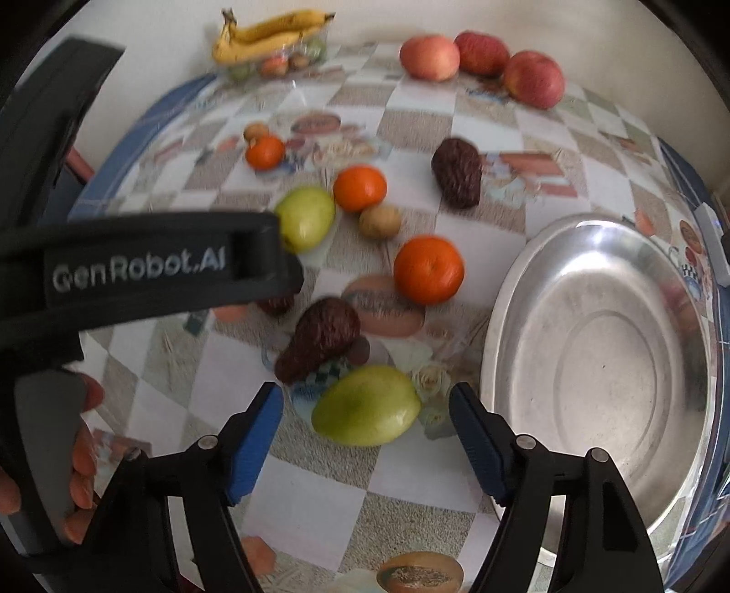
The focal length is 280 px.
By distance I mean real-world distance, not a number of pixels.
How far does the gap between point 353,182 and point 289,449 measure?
0.564 ft

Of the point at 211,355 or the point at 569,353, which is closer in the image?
the point at 569,353

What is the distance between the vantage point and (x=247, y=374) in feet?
0.553

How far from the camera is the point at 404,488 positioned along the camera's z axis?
13.7 cm

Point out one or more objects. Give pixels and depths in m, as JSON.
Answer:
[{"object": "steel plate", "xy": [593, 365], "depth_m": 0.141}]

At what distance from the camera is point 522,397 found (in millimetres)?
143

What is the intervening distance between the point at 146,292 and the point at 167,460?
53mm

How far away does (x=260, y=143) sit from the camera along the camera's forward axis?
20.1cm

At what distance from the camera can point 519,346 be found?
150 millimetres

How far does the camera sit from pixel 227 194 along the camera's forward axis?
0.225m

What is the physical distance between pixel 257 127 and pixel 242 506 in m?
0.323

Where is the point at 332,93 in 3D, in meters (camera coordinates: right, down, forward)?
(-0.036, -0.257, 0.253)

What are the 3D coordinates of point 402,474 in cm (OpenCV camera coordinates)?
(2.2, 9.2, 14.0)

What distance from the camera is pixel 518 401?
143 mm

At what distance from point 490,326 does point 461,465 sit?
0.082m

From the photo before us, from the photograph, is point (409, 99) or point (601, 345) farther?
point (409, 99)

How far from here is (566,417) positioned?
13.5 centimetres
